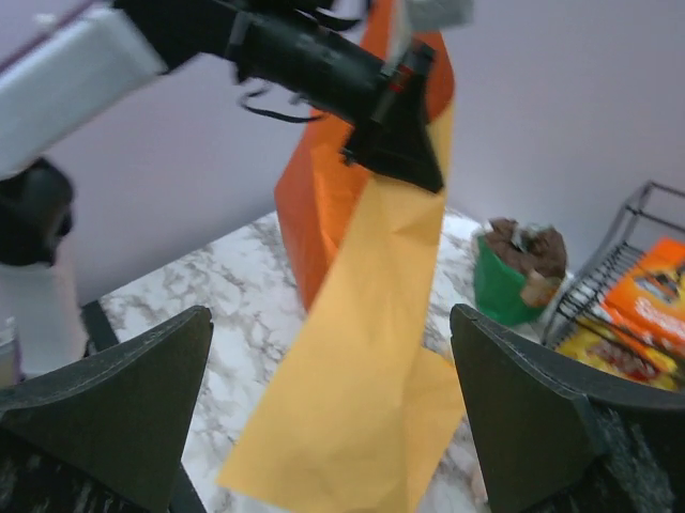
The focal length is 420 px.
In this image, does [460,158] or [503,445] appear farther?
[460,158]

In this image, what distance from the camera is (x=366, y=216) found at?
1.283 feet

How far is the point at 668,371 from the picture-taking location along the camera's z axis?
1.576 ft

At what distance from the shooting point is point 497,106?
726mm

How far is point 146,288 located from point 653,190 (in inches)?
34.52

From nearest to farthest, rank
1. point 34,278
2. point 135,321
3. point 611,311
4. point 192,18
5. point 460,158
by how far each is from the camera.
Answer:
point 192,18 → point 34,278 → point 611,311 → point 135,321 → point 460,158

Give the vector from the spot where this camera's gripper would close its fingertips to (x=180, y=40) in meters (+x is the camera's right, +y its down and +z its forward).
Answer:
(-0.109, -0.172, 0.140)

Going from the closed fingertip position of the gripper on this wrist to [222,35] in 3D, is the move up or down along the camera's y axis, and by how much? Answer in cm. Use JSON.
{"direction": "up", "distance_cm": 17.5}

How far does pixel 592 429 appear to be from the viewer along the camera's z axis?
0.207 ft

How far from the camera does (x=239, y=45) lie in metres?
0.297

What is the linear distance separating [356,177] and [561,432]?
14.79 inches

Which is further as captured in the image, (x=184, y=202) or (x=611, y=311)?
(x=184, y=202)

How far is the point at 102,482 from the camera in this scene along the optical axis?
83mm

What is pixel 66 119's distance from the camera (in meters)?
0.315

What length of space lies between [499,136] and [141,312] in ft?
2.393

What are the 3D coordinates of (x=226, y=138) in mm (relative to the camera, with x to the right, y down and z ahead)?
(-245, -248, 862)

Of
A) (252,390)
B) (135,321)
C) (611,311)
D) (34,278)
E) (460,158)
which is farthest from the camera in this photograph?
(460,158)

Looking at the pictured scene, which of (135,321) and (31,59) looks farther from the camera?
(135,321)

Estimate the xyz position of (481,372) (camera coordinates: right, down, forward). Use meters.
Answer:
(0.037, 0.031, 0.115)

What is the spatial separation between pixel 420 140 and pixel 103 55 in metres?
0.243

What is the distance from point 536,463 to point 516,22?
0.712m

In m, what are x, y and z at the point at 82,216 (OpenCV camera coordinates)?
(-0.476, -0.077, 0.754)

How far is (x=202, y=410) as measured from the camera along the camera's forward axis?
2.027 feet

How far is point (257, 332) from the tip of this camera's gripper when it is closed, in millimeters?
596

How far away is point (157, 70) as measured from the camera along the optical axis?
300mm

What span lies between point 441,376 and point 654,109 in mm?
459

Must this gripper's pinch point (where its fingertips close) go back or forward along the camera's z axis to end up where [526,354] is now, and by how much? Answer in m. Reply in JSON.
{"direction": "back", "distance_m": 0.054}
